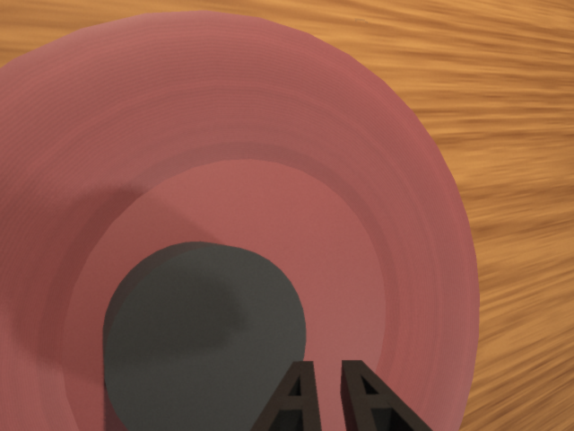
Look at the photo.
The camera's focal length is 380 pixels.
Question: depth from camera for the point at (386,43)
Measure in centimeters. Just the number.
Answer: 16.4

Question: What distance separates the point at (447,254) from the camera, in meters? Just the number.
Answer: 0.161

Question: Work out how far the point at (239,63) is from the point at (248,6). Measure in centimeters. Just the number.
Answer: 3.1

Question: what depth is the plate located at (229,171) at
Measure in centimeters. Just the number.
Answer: 12.7

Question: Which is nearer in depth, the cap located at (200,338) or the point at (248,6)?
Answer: cap located at (200,338)

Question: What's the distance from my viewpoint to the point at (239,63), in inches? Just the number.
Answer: 4.7

